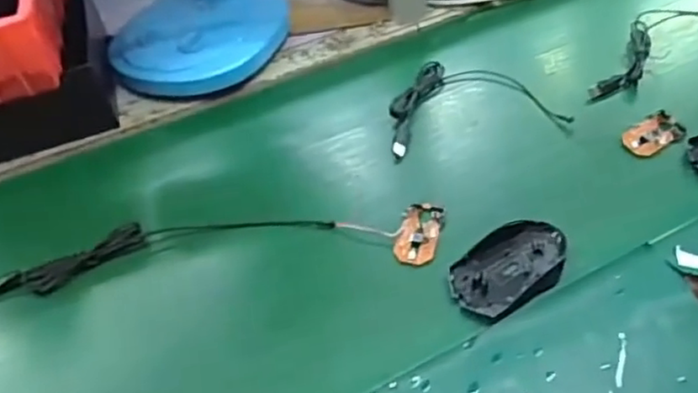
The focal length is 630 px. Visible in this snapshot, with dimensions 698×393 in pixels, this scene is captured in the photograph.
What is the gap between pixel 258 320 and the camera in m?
0.624

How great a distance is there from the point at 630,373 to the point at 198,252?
1.319 feet

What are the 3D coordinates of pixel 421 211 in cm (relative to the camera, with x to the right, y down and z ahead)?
(7.2, 1.4, 60.4)

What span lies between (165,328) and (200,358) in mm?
46

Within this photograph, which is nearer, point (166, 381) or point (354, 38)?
point (166, 381)

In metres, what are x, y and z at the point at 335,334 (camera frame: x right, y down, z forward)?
(-0.010, 0.126, 0.600)

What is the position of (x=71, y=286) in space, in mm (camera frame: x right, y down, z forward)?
(-250, 80, 619)

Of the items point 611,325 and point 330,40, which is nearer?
point 611,325

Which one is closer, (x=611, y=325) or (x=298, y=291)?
(x=611, y=325)

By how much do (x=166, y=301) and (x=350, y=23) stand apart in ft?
1.373

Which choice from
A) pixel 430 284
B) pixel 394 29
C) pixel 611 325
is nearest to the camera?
pixel 611 325

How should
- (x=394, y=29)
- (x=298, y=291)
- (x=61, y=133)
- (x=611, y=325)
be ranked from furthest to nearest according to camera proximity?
(x=394, y=29) → (x=61, y=133) → (x=298, y=291) → (x=611, y=325)

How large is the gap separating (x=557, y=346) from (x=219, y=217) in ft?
1.479

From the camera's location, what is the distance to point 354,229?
602 millimetres

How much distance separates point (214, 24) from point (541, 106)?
1.289 ft

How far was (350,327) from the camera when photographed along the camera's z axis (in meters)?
0.595

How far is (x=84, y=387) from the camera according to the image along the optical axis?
0.615 metres

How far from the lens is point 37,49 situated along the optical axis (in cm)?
61.7

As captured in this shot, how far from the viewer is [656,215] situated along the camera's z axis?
56.5 cm

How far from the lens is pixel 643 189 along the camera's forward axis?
0.590 m

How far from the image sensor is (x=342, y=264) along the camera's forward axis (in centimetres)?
60.4

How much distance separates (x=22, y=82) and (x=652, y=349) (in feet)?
2.000

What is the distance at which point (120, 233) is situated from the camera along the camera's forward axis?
2.036 ft
